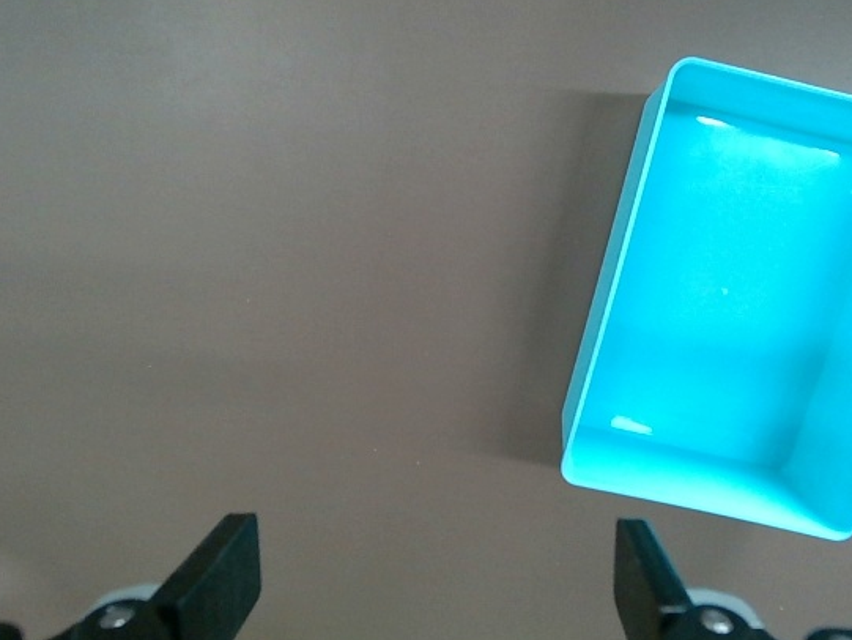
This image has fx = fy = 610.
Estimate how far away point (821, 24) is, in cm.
48.8
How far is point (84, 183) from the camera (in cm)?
52.9
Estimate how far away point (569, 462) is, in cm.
47.8
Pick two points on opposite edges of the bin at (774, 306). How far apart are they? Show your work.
True span: about 32.0 cm
Opposite edges: (719, 514), (832, 92)
Apparent span = sqrt((832 - 719)^2 + (514 - 92)^2) = 437 px
